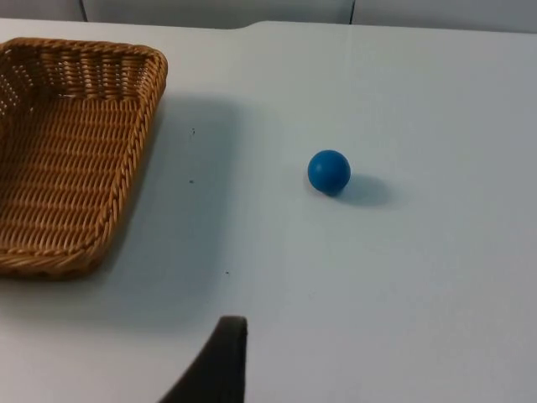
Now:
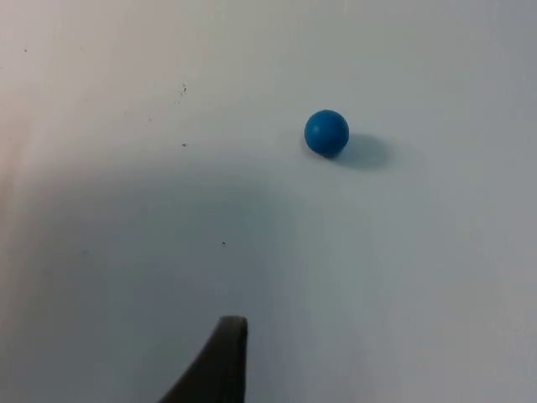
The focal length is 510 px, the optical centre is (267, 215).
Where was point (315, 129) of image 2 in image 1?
[318, 168]
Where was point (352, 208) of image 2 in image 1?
[354, 243]
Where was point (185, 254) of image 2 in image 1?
[188, 283]
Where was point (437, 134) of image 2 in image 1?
[435, 177]
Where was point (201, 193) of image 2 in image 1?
[207, 226]
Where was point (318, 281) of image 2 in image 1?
[320, 312]
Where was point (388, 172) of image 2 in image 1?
[388, 211]
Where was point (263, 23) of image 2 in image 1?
[269, 76]
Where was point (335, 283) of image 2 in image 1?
[337, 314]
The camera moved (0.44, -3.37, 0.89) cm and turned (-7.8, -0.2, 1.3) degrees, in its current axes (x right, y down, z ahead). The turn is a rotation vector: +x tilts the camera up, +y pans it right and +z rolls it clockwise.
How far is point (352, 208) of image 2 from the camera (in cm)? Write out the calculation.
In image 1: (354, 243)
Lens distortion: small
With the camera's turn undone = (354, 243) rotated by (7.8, 0.2, -1.3) degrees = (356, 171)
Parallax in y = 171 - 208 = -37 px
Pixels from centre = 171 - 215 = -44 px
Depth = (focal length * move down - pixels from centre * move ahead) / parallax = (510 * (-3.37) - (-44) * 0.89) / (-37) = (-1718.7 - (-39.16)) / (-37) = -1679.54 / (-37) = 45.4 cm
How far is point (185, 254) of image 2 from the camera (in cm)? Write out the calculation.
In image 1: (188, 283)
Lens distortion: small
With the camera's turn undone = (188, 283) rotated by (7.8, 0.2, -1.3) degrees = (191, 215)
Parallax in y = 215 - 254 = -39 px
Pixels from centre = 215 - 215 = 0 px
Depth = (focal length * move down - pixels from centre * move ahead) / parallax = (510 * (-3.37) - 0 * 0.89) / (-39) = (-1718.7 - 0) / (-39) = -1718.7 / (-39) = 44.1 cm
